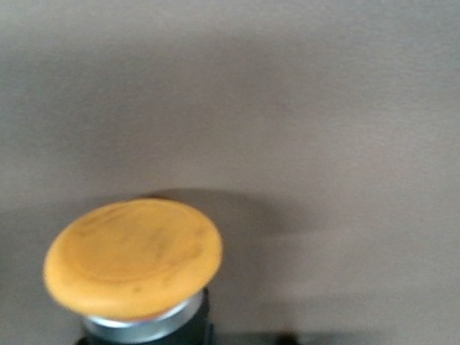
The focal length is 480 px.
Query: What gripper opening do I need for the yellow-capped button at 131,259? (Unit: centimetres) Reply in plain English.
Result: Around 3.9 cm across.
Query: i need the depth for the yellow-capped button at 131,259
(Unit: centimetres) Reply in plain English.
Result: Maybe 10.3 cm.
